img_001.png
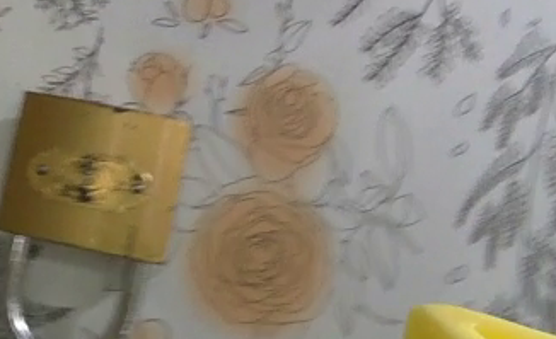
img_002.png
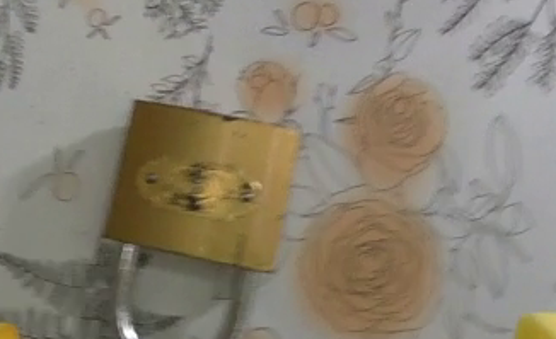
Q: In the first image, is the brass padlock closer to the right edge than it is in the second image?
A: No.
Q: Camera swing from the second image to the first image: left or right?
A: Right.
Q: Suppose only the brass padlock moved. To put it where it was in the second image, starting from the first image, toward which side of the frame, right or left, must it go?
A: Right.
